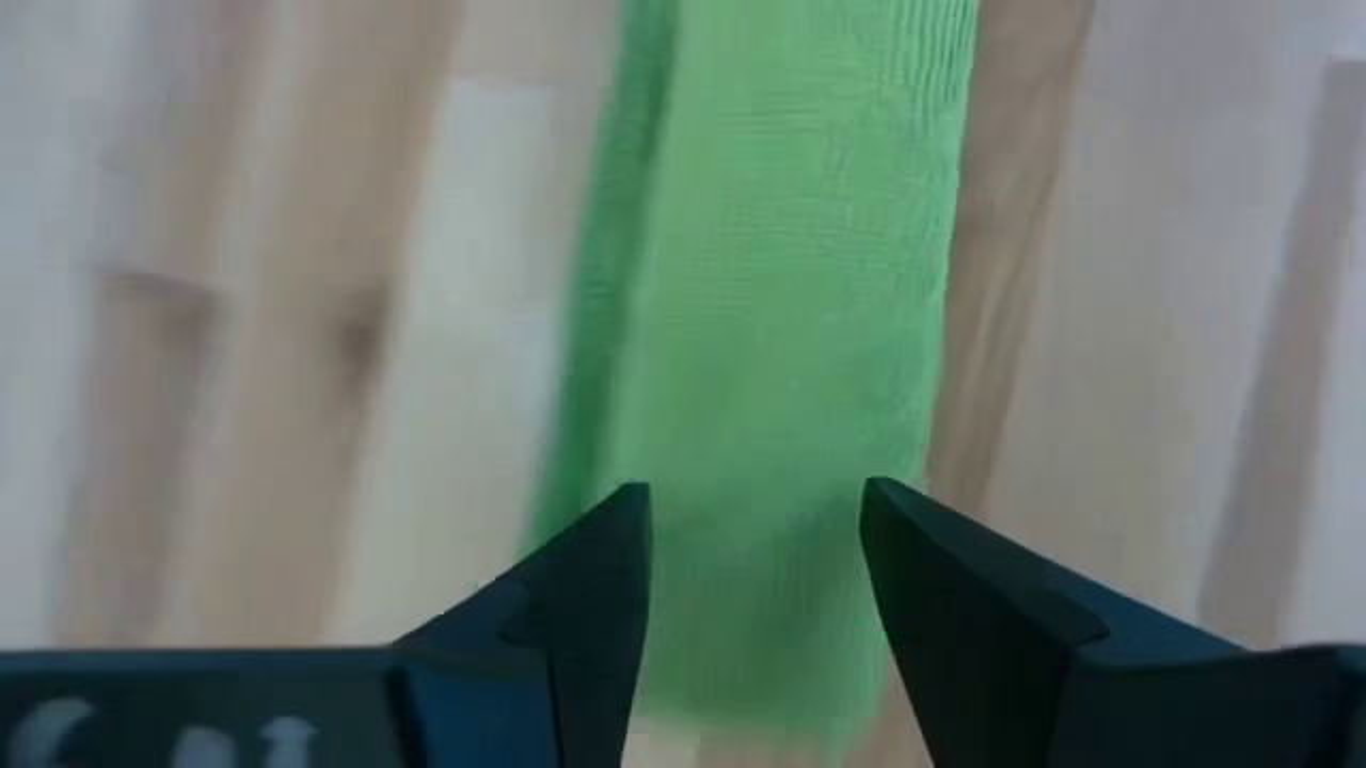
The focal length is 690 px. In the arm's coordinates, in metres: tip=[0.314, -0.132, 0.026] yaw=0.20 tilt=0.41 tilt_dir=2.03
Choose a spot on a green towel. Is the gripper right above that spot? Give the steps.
Green towel: at (756, 316)
Spot straight below the gripper: (756, 496)
Gap right in the picture ≈ 0.000 m
Gap up in the picture ≈ 0.036 m
Picture right, in the arm's axes = (cos(yaw), sin(yaw)) = (cos(0.20), sin(0.20)) = (0.980, 0.199)
Picture up, in the arm's axes = (-sin(yaw), cos(yaw)) = (-0.199, 0.980)
Move = gap right × picture right + gap up × picture up = 0.000 × (0.980, 0.199) + 0.036 × (-0.199, 0.980) = (-0.007, 0.035) m
Target = tip + move = (0.314, -0.132) + (-0.007, 0.035) = (0.307, -0.097) m
Distance to move = √((-0.007)² + 0.035²) = 0.036 m
Lined up (within 0.02 m)? 0.036 ≥ 0.02, so no
